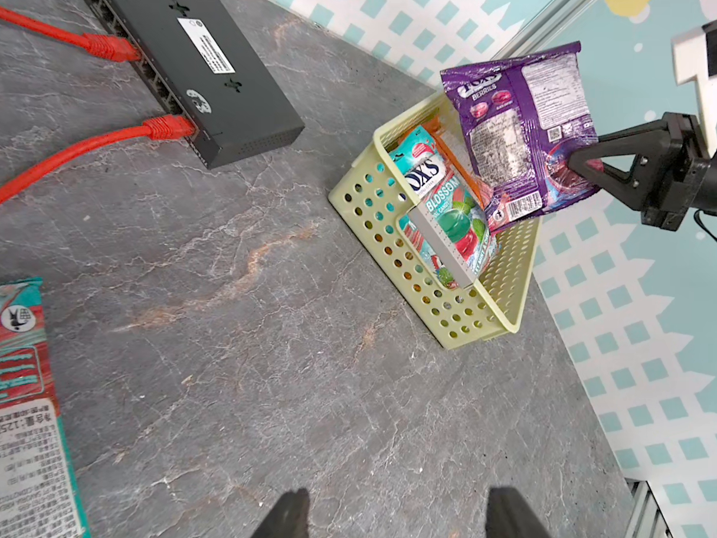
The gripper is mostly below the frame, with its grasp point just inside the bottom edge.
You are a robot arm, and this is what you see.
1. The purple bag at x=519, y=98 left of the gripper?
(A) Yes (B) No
(B)
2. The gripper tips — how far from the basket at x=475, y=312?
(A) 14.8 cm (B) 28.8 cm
(B)
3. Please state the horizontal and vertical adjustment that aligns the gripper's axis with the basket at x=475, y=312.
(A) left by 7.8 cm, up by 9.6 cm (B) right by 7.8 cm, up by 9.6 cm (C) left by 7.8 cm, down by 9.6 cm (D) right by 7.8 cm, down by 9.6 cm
(D)
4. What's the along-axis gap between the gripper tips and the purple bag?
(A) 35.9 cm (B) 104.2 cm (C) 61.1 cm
(A)
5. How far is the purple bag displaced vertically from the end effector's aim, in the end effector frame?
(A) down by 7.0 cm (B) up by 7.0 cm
(B)
